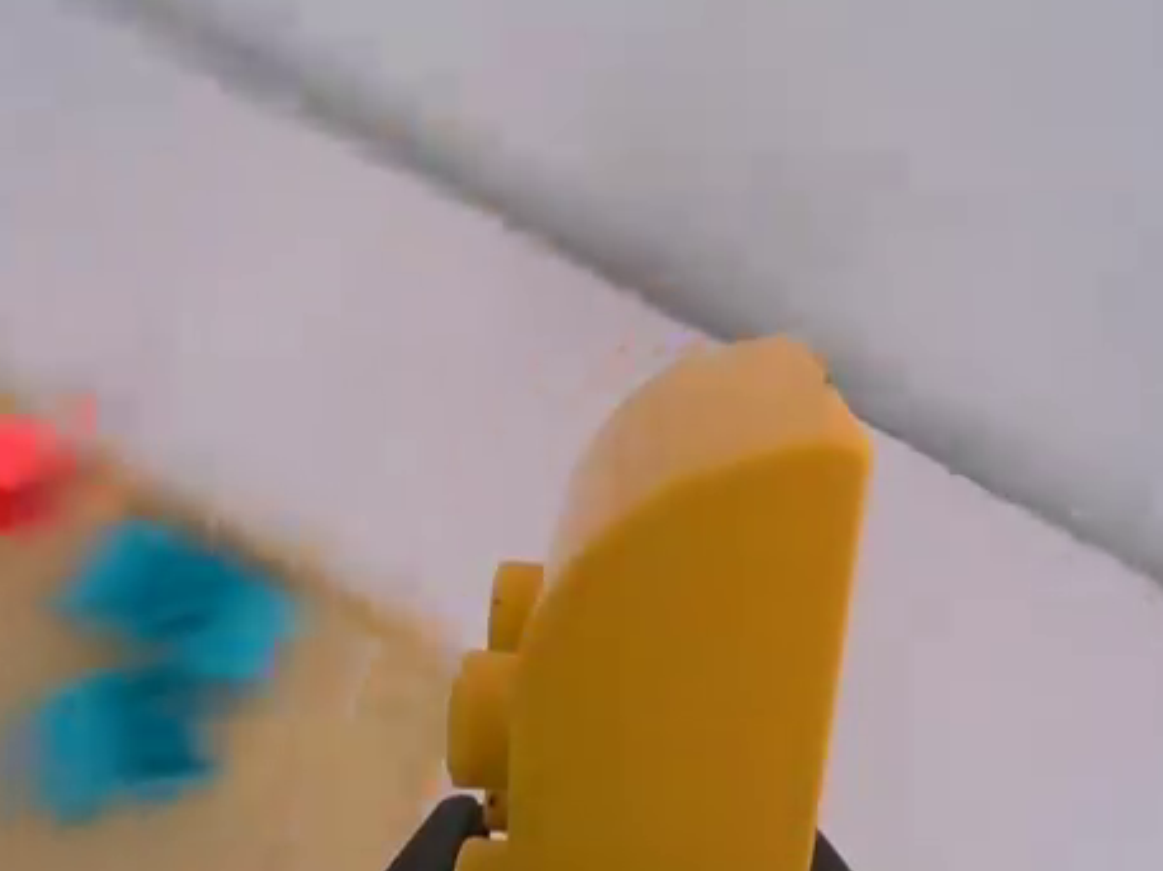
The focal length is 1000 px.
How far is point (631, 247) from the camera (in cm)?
45.7
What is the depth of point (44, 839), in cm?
26.4
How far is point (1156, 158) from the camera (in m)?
0.35
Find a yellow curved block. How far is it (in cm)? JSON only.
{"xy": [671, 684], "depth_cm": 5.7}
